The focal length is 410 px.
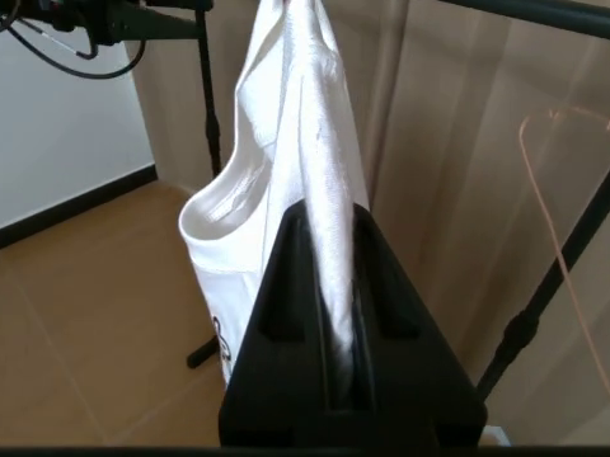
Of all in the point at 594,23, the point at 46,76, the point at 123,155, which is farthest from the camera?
the point at 123,155

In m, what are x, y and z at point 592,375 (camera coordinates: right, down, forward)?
(0.621, 0.317, 0.889)

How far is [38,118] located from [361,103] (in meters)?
1.39

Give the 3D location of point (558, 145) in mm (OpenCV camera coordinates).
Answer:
(438, -144, 713)

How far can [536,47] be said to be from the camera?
650mm

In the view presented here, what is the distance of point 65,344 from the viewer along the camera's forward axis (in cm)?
141.0

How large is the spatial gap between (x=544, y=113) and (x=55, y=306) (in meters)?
1.67

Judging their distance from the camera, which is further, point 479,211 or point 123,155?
point 123,155

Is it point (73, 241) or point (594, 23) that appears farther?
point (73, 241)

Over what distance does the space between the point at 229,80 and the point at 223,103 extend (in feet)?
0.37

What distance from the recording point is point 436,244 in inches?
39.64

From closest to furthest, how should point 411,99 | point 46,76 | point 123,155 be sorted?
point 411,99 → point 46,76 → point 123,155

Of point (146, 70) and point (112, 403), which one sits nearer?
point (112, 403)

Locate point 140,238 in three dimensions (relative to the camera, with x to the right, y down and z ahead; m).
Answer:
(-0.748, 0.043, 1.854)

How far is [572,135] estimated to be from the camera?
2.249 ft

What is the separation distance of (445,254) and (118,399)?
107.9 centimetres

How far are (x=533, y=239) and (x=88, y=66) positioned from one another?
5.512 ft

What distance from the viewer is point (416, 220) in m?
1.03

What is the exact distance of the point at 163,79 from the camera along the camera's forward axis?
1.66m

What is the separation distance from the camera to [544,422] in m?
1.06

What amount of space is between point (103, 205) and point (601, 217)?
6.794 ft

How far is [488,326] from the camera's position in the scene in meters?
1.04

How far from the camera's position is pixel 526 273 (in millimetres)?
874
